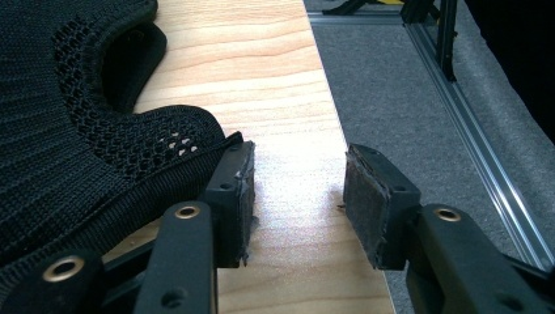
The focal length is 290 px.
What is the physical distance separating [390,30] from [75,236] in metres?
1.21

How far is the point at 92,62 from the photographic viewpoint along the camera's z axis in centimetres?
11.6

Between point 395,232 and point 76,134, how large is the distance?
11.1cm

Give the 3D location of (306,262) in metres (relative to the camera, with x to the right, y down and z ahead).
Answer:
(0.011, 0.039, 0.105)

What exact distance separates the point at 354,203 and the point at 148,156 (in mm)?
76

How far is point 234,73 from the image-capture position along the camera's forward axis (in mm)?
147

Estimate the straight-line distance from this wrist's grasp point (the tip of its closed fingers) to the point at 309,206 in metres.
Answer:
0.01

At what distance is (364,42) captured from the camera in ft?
3.39

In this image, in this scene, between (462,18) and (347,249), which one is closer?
(347,249)

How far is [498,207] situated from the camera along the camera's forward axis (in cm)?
73.7

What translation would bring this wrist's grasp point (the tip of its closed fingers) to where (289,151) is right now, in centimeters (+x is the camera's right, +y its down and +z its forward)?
(-0.3, -0.9, 1.4)

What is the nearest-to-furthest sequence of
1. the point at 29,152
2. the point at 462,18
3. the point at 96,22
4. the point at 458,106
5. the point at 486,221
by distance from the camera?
the point at 29,152, the point at 96,22, the point at 486,221, the point at 458,106, the point at 462,18

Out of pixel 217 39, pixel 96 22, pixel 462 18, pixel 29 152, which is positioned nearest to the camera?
pixel 29 152

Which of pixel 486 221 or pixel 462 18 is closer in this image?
pixel 486 221

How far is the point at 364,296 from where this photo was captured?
0.10 metres

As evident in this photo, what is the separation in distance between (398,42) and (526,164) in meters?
0.56

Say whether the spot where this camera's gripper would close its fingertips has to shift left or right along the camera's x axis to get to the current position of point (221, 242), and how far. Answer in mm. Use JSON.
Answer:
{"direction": "left", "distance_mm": 23}

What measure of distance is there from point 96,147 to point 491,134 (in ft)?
3.36

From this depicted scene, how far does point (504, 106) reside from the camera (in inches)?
34.98

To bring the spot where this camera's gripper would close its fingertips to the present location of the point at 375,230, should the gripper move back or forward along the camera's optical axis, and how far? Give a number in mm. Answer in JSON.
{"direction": "back", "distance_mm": 36}

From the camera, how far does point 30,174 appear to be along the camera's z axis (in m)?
0.09

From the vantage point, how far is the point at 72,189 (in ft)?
0.31

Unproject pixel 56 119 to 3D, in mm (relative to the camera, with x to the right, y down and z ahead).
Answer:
(-79, -13, 101)

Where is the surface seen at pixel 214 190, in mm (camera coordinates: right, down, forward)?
(-16, 8, 71)

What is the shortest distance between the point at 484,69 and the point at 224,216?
119.8 cm

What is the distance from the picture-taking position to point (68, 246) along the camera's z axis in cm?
8.6

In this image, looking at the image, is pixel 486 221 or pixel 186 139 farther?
pixel 486 221
